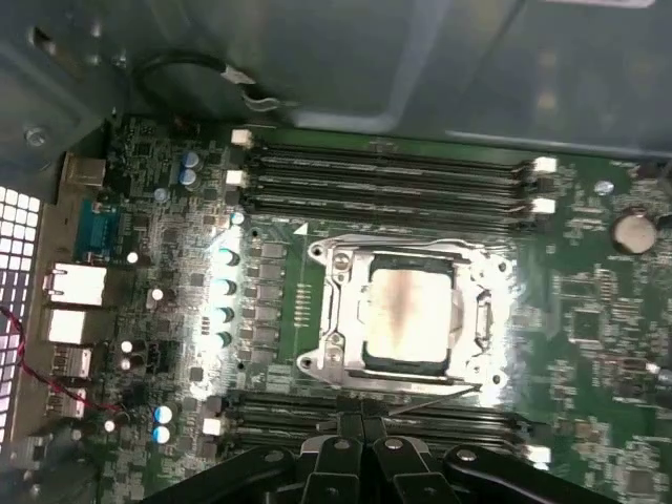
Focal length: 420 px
i need the depth for the green motherboard at (589,316)
Options: 14.5 cm | 21.3 cm
Answer:
21.3 cm
Identify the one closer to the camera: the surface at (267,209) or the surface at (282,57).
Options: the surface at (267,209) | the surface at (282,57)
Answer:
the surface at (282,57)
How far does the surface at (399,96) lie from the point of view of this shot?
Options: 37.2 cm | 18.4 cm
Answer:
18.4 cm
distance camera the cpu at (408,320)
Options: 20.2 cm | 39.3 cm
Answer:
20.2 cm
